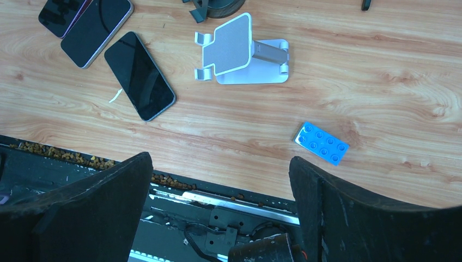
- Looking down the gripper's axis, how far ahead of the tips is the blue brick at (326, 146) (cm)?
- The blue brick at (326, 146): 9.8 cm.
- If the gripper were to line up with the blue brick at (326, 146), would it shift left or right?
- Looks like right.
